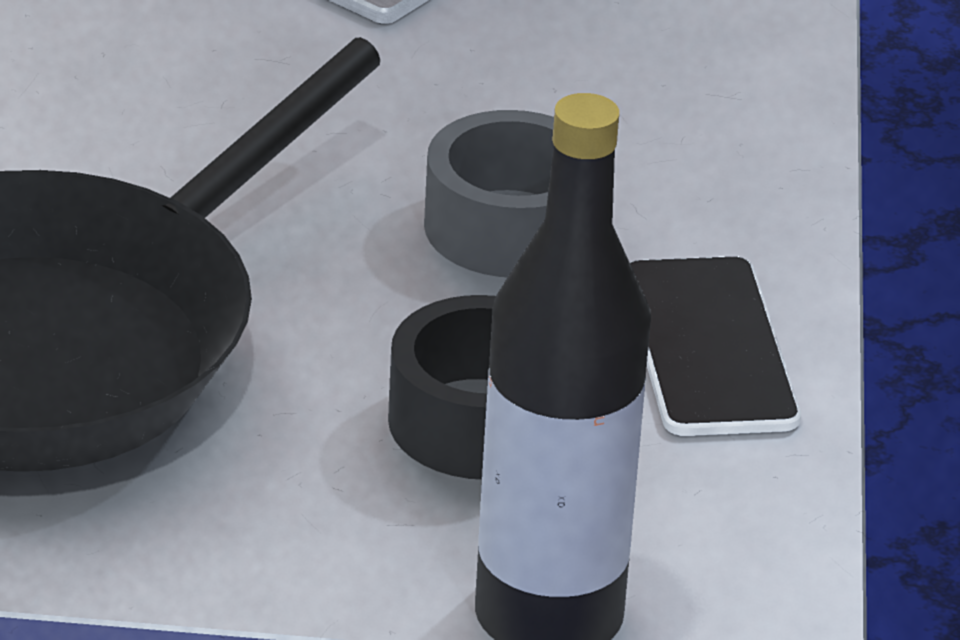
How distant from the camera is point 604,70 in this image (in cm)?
241.2

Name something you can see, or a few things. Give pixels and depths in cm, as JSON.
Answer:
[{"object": "bottle", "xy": [564, 405], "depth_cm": 187.6}]

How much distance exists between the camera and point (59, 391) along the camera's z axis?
2.120m

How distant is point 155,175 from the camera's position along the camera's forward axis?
2297 mm

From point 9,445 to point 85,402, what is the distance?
83 millimetres

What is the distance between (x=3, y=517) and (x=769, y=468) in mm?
406

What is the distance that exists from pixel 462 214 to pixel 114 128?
9.59 inches

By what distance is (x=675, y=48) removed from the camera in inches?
95.93

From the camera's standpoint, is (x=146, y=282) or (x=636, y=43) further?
(x=636, y=43)

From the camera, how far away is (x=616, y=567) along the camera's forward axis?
1.954 metres

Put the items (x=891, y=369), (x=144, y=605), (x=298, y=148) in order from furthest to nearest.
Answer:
(x=891, y=369), (x=298, y=148), (x=144, y=605)

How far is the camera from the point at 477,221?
221.4 cm

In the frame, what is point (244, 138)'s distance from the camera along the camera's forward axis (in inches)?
87.88

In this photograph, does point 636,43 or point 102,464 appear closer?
point 102,464

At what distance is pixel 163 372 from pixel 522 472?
0.996ft

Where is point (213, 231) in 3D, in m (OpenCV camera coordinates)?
(-0.147, -0.049, 2.176)

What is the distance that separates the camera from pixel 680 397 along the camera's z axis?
2135 millimetres

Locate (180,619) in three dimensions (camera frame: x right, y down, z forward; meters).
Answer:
(-0.150, 0.150, 1.979)
